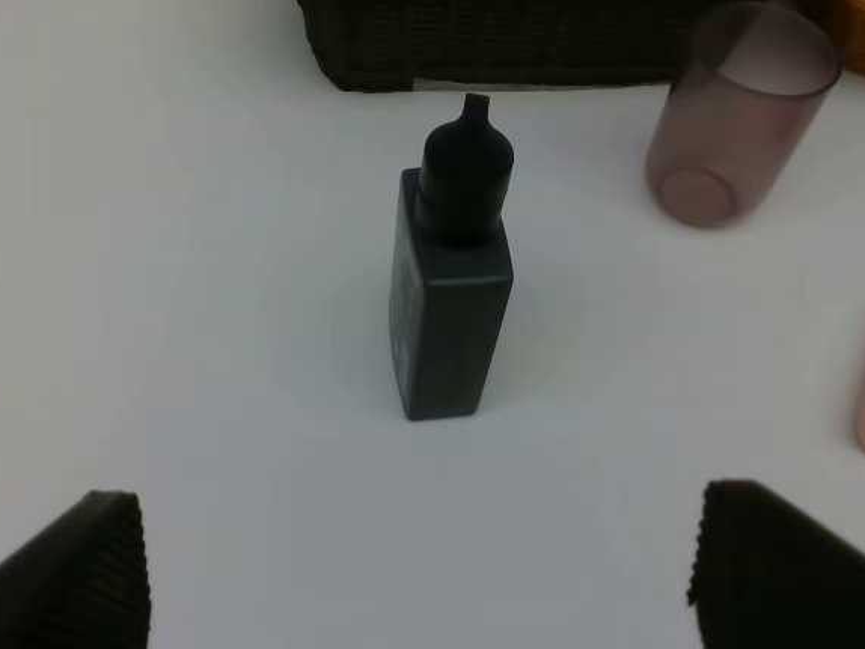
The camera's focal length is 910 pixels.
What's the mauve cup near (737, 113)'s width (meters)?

0.066 m

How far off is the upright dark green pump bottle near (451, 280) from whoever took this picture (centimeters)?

32.9 cm

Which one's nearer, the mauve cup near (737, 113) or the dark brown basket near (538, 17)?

the mauve cup

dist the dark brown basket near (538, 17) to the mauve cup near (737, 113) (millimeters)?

126 mm

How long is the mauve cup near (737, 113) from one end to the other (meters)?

0.116 m

